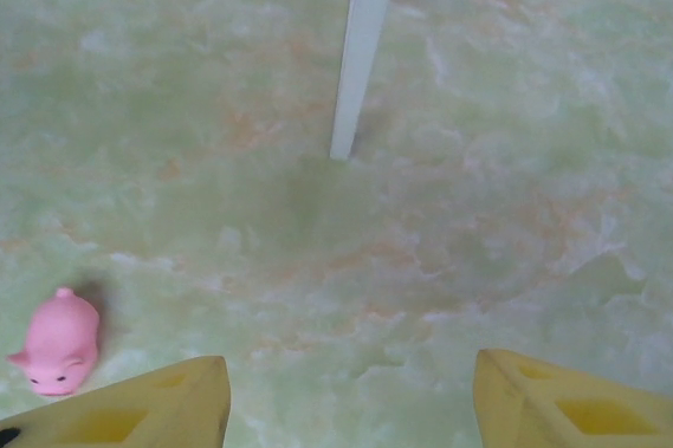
[request] width check, the pink pig toy seen at (58, 356) vs 0.8 in: is it wider
(yes/no)
[reply] Yes.
[request] Estimate depth: the pink pig toy seen at (58, 356). In inches, please. Tell me briefly.
[reply] 8.3 in.
